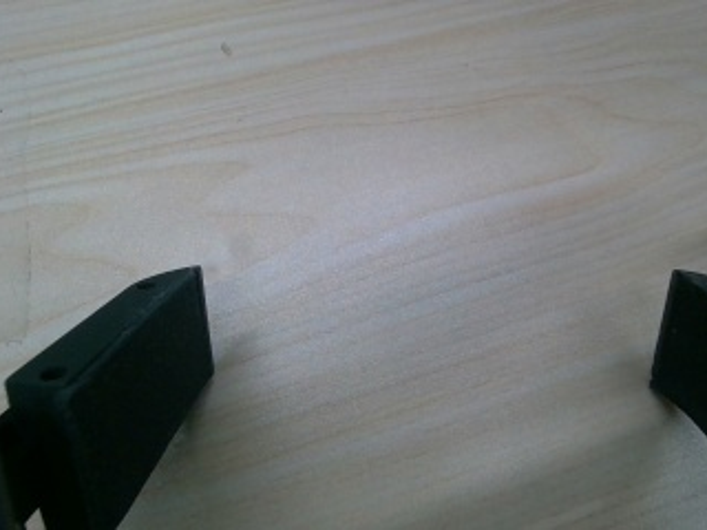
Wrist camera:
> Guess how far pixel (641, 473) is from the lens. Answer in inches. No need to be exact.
3 inches
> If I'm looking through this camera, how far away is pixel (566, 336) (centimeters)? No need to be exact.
10 centimeters
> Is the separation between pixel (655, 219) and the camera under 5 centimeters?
no
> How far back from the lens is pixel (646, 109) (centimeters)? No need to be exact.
13 centimeters
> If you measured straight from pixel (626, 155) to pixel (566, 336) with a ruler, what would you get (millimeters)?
54 millimeters
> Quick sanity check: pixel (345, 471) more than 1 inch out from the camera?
yes
